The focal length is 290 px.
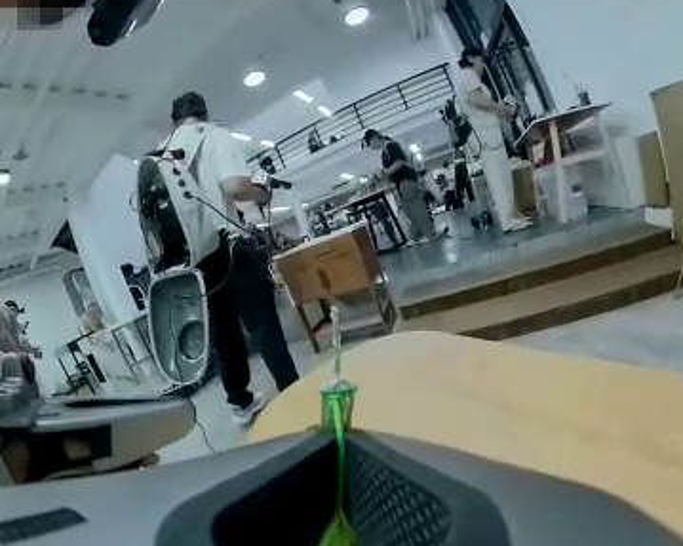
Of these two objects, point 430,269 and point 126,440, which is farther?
point 430,269

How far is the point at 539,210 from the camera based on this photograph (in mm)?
2492

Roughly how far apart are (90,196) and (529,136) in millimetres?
4956

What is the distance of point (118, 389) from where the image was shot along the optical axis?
9.373ft

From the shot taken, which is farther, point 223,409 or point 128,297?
point 128,297

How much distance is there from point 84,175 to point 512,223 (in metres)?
4.662

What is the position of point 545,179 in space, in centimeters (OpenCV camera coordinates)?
(164.6, -77.2, 200.3)

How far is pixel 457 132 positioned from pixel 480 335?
65.21 inches

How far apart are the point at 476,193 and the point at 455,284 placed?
1.598 meters

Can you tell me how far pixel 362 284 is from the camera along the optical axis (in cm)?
174.8

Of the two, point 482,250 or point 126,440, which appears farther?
point 482,250

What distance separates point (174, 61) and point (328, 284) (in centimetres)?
237.7

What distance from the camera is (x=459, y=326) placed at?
141.5 centimetres

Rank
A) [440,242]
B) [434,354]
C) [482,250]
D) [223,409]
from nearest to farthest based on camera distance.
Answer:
[434,354] → [223,409] → [482,250] → [440,242]

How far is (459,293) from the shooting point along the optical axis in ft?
5.328

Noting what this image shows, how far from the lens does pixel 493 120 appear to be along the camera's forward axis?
1.977 meters

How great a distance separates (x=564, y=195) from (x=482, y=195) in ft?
3.798

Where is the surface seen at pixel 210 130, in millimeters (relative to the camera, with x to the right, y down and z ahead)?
(-572, -631, 1131)

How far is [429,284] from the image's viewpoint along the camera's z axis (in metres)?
1.927

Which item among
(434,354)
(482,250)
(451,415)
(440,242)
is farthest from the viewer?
(440,242)

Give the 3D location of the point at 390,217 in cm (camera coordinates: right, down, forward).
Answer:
(60.8, -68.1, 348.0)

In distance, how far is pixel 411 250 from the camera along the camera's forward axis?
303.3 centimetres

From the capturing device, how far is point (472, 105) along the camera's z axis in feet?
6.456
